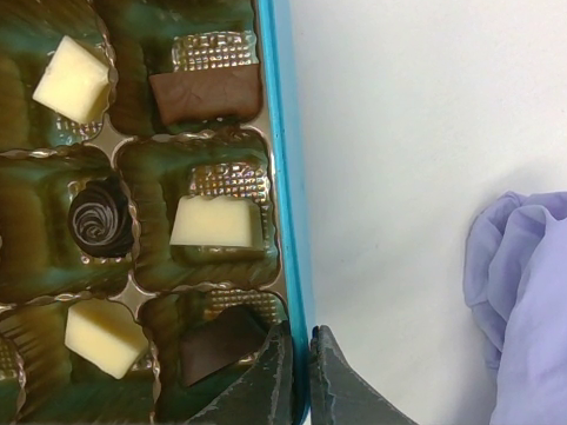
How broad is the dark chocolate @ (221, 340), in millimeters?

15 mm

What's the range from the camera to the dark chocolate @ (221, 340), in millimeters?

158 mm

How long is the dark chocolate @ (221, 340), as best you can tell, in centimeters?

2.7 cm

